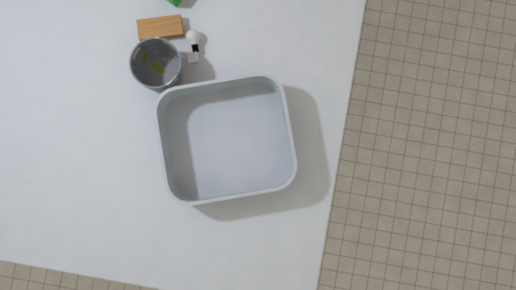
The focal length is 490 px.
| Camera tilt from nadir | 4° |
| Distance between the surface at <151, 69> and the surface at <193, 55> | 8 cm |
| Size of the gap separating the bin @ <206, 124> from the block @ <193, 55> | 5 cm |
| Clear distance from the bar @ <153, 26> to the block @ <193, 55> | 3 cm |
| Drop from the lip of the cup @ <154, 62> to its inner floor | 7 cm |
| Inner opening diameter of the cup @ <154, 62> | 8 cm |
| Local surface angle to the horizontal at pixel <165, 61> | 0° |
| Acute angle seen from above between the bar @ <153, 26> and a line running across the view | 8° |
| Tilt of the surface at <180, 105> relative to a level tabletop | 0° |
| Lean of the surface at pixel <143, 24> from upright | 90° |
